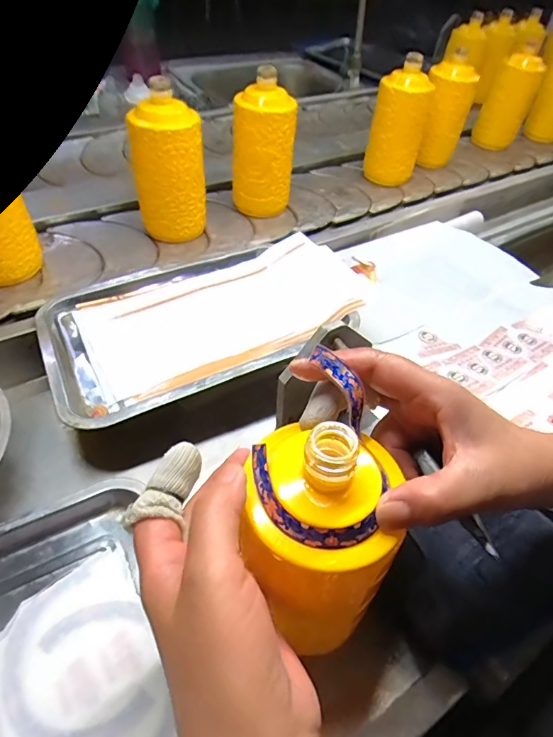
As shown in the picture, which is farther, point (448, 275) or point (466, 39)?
point (466, 39)

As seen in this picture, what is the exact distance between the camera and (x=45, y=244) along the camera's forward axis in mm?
603

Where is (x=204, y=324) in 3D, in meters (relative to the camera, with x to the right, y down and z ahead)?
(-0.079, -0.048, 0.488)

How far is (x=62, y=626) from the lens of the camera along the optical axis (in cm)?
31.4

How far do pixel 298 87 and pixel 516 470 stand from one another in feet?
4.788

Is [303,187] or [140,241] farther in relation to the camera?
[303,187]

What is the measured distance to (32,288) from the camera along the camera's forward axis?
54.2 centimetres

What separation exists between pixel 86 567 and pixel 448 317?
529 mm

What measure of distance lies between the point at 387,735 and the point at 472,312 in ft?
1.632

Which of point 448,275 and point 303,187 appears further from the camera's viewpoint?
point 303,187

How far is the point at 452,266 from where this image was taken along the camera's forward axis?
632 millimetres

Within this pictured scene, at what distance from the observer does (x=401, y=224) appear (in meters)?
0.698

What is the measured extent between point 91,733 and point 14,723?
0.167 feet

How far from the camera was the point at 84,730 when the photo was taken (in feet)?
0.894

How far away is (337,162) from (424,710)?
80.9 centimetres

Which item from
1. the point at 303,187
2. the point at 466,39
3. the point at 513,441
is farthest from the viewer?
the point at 466,39

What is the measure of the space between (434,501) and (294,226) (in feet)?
1.798

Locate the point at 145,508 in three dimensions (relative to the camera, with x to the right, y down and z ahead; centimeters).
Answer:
(-6.7, 7.2, 22.9)

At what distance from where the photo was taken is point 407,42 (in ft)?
4.383

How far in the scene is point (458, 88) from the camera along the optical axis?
0.725 m

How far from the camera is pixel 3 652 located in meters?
0.302

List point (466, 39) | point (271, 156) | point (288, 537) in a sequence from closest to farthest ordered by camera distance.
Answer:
point (288, 537), point (271, 156), point (466, 39)

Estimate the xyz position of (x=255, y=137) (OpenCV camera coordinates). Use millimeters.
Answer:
(-28, -311, 598)
